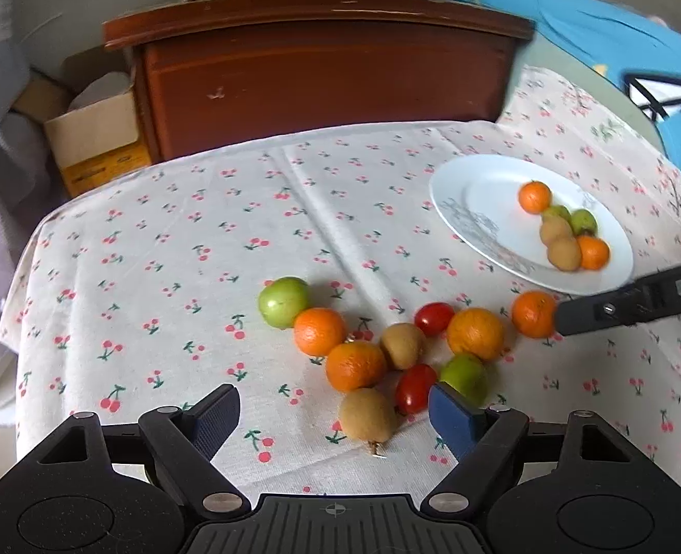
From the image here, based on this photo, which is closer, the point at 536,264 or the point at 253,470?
the point at 253,470

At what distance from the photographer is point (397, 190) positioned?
0.343 metres

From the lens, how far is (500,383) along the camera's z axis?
0.669 ft

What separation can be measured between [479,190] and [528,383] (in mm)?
206

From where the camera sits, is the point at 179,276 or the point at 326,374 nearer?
the point at 326,374

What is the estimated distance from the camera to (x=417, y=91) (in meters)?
0.416

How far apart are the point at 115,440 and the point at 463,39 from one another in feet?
1.599

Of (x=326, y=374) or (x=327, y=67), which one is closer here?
(x=326, y=374)

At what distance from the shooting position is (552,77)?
0.384 metres

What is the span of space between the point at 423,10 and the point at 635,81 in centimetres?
24.4

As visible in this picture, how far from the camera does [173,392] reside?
190mm

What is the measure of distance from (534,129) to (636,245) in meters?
0.208

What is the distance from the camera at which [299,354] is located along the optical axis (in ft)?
0.704

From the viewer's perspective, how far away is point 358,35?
338mm

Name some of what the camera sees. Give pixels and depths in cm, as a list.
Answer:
- dark red-brown wooden cabinet (315,78): 35.9 cm
- cream cherry-print cloth (192,249): 27.6 cm

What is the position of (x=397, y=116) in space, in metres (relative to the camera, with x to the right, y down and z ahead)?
(0.068, -0.192, 0.431)

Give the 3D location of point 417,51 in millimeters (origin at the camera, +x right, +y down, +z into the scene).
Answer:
(86, -254, 375)

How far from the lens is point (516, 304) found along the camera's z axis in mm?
229
